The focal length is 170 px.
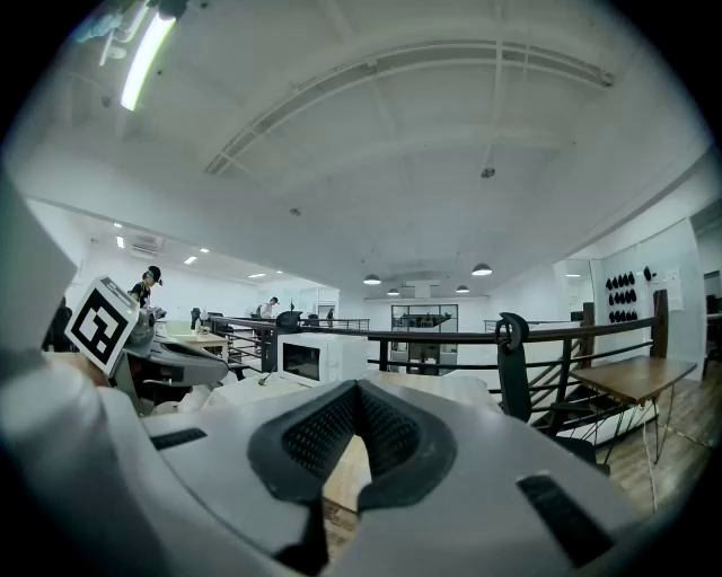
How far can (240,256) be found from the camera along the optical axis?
2.97 metres

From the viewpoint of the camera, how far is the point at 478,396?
63.6 centimetres

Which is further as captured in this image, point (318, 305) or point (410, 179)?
point (318, 305)

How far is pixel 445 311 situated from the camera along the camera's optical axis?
23.836 ft

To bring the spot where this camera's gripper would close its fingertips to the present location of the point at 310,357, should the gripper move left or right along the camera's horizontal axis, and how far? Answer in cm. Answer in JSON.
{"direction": "left", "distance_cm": 23.3}

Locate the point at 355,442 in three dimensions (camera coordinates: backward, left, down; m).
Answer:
(-0.411, 0.012, 0.430)

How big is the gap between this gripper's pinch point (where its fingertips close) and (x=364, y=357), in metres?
0.88

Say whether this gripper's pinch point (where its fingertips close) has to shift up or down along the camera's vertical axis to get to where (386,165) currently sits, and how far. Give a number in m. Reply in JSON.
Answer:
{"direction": "up", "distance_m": 2.159}

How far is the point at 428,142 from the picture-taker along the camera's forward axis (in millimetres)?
1855

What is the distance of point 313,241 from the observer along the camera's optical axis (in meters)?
4.04

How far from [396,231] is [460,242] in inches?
73.10

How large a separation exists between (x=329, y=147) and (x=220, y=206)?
204.5 centimetres

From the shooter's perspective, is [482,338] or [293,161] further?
[293,161]

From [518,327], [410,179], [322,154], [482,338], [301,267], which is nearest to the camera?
[518,327]

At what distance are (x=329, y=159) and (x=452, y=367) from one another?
3.10 meters

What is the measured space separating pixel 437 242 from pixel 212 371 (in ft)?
16.49

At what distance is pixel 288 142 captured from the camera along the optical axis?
1859 millimetres

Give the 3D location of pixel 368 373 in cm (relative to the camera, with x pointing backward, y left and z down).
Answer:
(-105.7, -5.4, 50.7)

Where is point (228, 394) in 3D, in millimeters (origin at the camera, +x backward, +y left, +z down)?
(-590, 591, 446)

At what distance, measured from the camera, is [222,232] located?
247.8 cm

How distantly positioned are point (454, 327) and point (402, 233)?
203.19 inches

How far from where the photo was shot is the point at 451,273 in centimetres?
607.5

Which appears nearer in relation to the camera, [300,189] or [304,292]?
[300,189]

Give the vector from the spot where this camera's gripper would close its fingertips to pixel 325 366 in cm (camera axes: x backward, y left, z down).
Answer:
(-62.6, 14.9, 26.8)

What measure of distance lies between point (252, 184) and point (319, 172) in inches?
47.67

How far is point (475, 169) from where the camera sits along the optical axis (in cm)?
209.8

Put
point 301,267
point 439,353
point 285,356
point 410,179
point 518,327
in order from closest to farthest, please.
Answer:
point 518,327 → point 285,356 → point 410,179 → point 301,267 → point 439,353
